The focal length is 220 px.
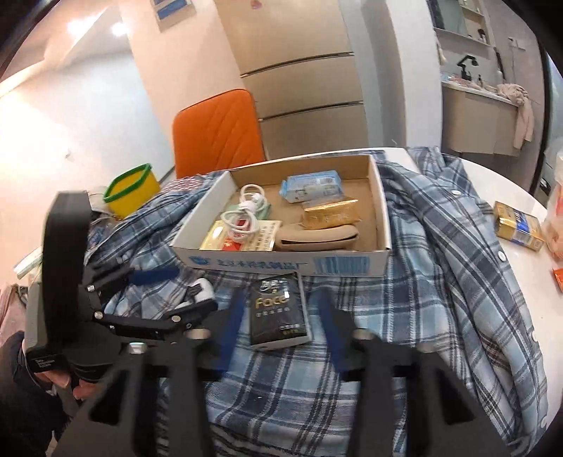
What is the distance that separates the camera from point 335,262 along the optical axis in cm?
18.1

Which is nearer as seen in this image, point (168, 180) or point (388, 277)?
point (388, 277)

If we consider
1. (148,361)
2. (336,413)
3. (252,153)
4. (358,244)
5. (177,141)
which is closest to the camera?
(148,361)

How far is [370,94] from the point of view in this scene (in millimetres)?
1152

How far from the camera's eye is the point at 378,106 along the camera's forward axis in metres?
1.20

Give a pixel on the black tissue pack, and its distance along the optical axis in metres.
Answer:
(278,309), 0.167 metres

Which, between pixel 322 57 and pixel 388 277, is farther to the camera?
pixel 322 57

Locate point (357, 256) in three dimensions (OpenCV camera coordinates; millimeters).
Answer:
(62, 16, 168)

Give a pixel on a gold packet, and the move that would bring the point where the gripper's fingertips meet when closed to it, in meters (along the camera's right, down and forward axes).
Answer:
[330, 214], offset (0.043, -0.057, 0.060)

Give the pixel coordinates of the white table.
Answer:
(527,281)

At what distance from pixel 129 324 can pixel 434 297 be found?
24.0cm

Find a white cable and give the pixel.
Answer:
[246, 217]

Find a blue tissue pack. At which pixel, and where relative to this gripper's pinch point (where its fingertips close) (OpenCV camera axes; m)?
[311, 186], offset (0.040, -0.104, 0.151)

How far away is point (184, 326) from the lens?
0.14 metres

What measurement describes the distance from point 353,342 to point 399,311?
11.1 centimetres

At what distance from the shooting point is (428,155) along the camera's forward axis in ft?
0.97

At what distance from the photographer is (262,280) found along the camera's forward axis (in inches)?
7.64

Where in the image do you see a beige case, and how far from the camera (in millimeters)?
(316, 239), 174 millimeters

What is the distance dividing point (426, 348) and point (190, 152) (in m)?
0.70

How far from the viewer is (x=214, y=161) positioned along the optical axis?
0.58 meters

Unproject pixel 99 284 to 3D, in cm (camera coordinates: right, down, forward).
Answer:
(-15.8, 4.1, 13.6)

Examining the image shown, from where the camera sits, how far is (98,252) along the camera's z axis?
0.28 metres

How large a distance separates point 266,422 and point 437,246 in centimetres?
21.1
